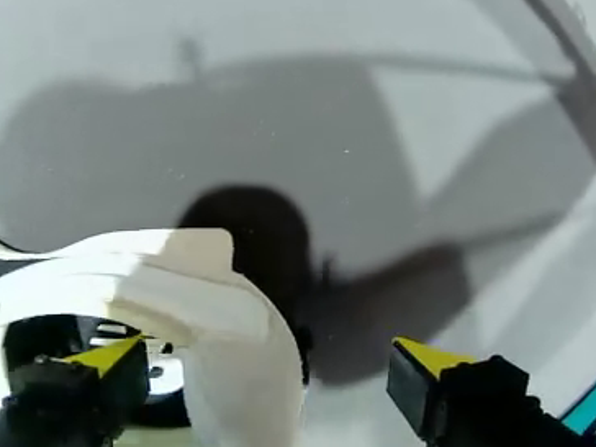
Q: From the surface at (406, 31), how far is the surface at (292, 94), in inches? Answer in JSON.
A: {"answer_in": 3.6}
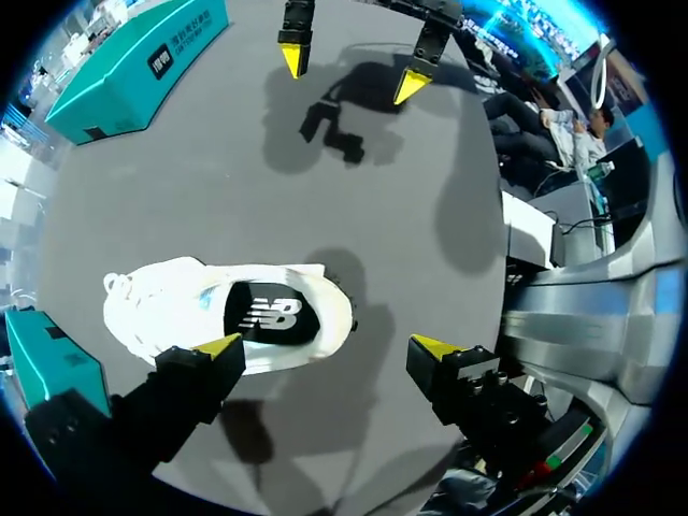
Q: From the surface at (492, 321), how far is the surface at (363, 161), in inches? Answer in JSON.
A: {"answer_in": 11.7}
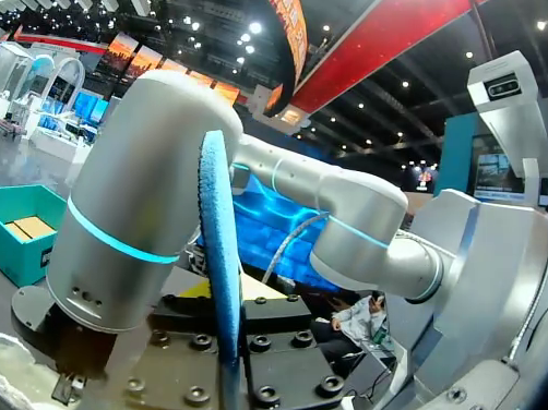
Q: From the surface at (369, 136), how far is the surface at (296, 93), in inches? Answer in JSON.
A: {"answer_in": 131.5}
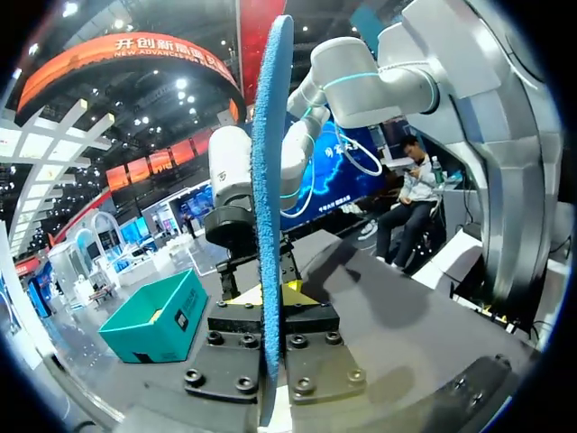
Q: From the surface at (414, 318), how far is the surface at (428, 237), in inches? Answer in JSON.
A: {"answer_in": 70.2}
